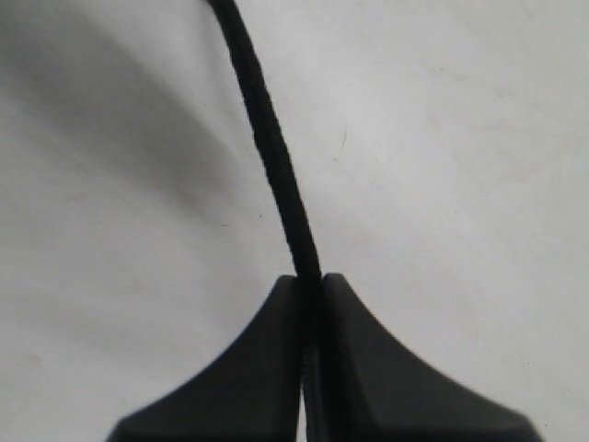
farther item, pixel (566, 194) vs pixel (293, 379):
pixel (566, 194)
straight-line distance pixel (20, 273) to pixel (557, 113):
23 cm
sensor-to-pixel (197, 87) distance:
15 cm
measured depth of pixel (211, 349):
20 cm
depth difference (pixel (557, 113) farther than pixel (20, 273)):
5 cm
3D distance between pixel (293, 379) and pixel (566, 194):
21 cm
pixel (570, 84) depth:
20 cm
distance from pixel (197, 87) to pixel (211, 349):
11 cm
